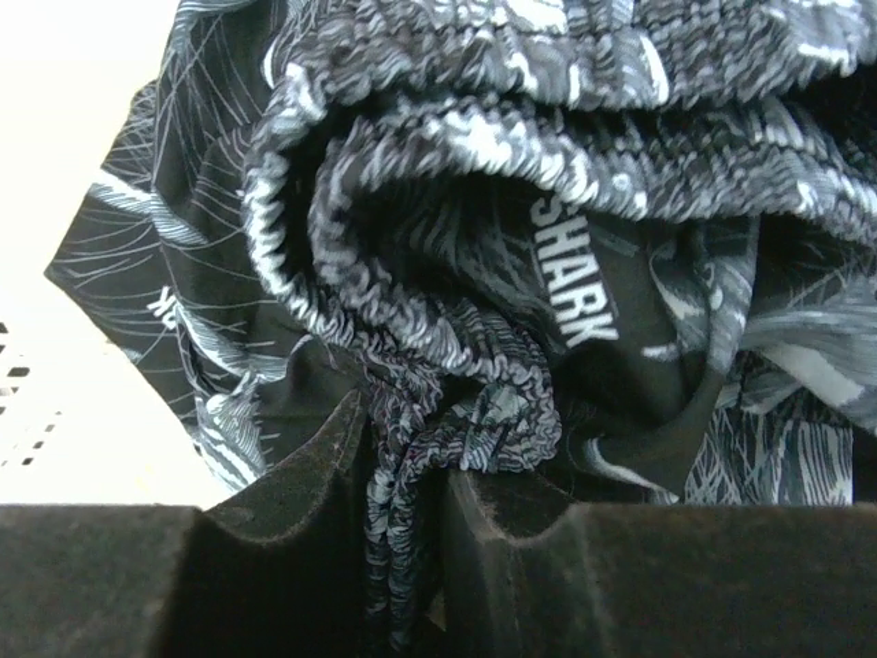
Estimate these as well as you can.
In a straight line, how far is the cloth seen at 573,220 from the fingertips in cm?
The cloth seen at 573,220 is located 7.4 cm from the end effector's fingertips.
